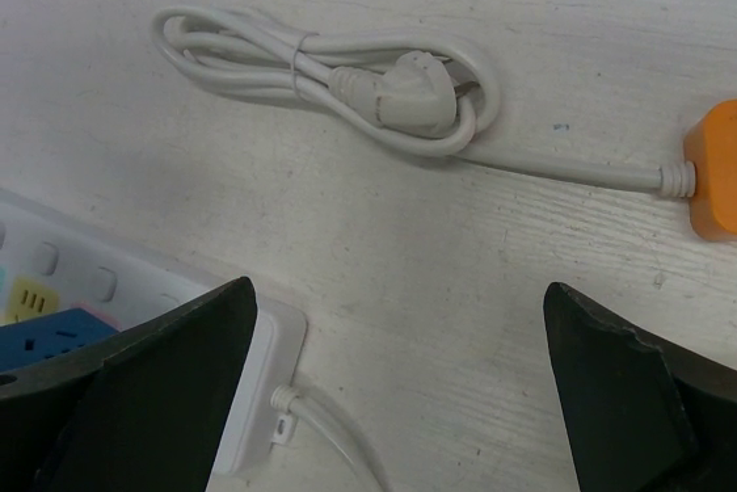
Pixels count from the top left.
(1) Side of the white power strip near 59,261 with respect to the end effector: left or right?
Solution: left
(2) Quick one: is the orange socket block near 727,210 leftward of the tool tip? (yes/no)
Solution: no
(3) How far ahead of your fingertips is the orange socket block, counting only the way the gripper faces? I need it in mm.
Solution: 38
(4) Range to the white power strip near 59,261? I need it in mm.
Solution: 266
